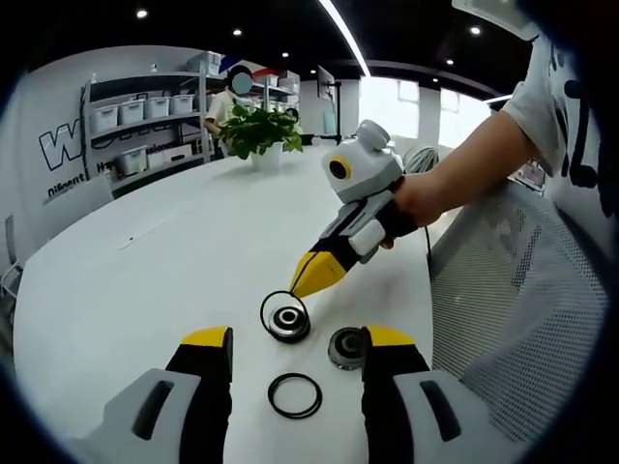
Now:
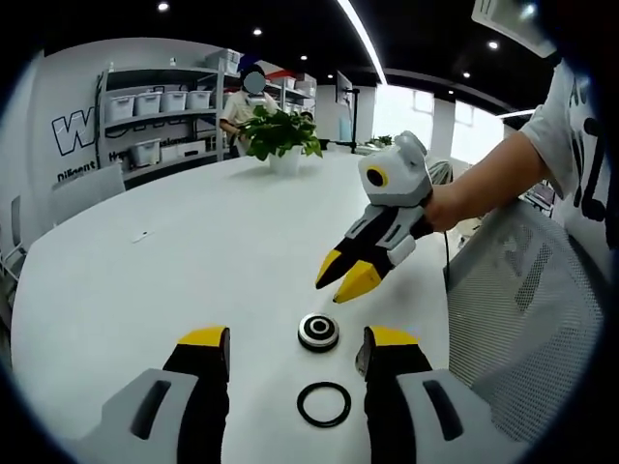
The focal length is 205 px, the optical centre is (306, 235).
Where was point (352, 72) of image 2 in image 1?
[334, 65]
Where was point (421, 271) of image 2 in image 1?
[405, 260]
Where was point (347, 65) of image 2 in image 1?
[329, 59]
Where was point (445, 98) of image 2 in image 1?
[430, 86]
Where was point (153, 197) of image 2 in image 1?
[139, 204]
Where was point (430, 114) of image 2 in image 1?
[416, 103]
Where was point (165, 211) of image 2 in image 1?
[151, 216]
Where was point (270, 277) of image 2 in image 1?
[246, 273]
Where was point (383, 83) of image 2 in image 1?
[366, 75]
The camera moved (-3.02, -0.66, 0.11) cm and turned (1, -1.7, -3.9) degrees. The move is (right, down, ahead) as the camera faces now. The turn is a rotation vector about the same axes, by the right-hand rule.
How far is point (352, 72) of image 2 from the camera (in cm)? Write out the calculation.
Match in image 1: (334, 65)
Lens distortion: too large to triangulate
Depth ≈ 396.4 cm
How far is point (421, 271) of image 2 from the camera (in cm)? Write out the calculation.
Match in image 1: (405, 260)
Lens distortion: too large to triangulate
Depth ≈ 31.0 cm
